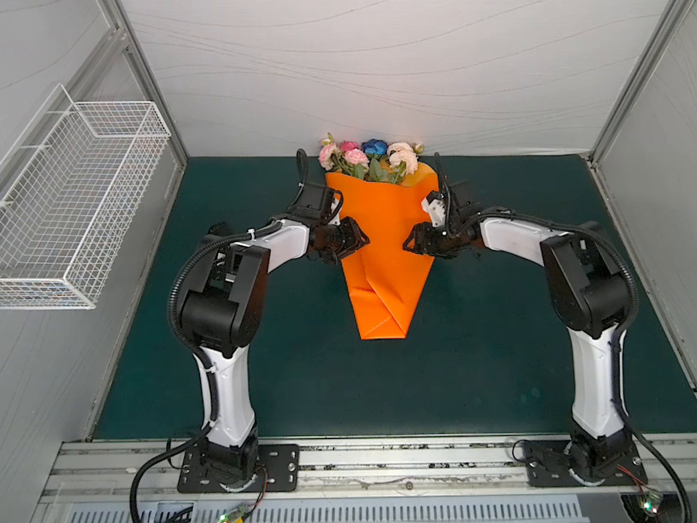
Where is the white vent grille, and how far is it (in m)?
(231, 516), 0.694 m
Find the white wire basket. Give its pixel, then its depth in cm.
(50, 227), 69.6 cm
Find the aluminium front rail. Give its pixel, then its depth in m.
(80, 469), 0.763 m
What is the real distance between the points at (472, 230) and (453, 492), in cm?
44.2
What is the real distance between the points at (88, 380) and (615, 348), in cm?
93.3
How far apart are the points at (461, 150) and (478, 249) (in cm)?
54.7
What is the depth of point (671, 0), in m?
0.93
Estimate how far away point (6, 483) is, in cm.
65.7
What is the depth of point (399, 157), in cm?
117.3
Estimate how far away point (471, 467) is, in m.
0.77
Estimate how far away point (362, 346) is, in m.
0.91
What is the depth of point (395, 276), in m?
0.99
